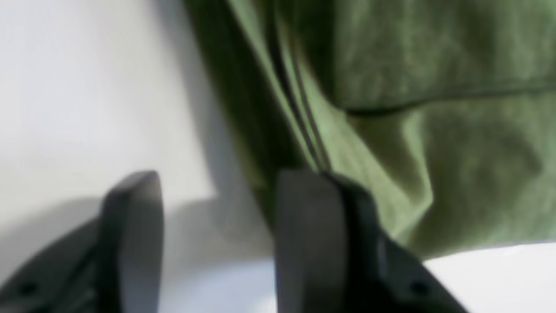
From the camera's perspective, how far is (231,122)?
0.140m

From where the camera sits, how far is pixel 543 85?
5.61 inches

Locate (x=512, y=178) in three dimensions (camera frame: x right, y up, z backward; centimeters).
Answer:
(6.1, -0.6, -14.6)

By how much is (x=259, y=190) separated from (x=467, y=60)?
0.061 meters

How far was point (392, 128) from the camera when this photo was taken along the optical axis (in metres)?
0.146

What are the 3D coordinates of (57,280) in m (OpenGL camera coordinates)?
(-0.035, -0.019, -0.079)

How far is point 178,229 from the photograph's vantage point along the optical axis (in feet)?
0.435

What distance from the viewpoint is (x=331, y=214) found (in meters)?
0.089

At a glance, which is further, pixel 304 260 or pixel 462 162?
pixel 462 162

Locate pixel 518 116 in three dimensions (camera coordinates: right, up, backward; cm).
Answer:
(6.2, 1.0, -14.6)

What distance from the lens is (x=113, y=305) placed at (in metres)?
0.082

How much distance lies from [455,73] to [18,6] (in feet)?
0.370

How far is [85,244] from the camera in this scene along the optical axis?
0.089 metres

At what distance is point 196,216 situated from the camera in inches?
5.27

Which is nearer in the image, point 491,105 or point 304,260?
point 304,260

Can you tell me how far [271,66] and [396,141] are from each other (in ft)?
0.125

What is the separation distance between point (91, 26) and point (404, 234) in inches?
3.86

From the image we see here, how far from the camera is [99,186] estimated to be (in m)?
0.131

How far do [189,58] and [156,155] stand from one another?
27 millimetres
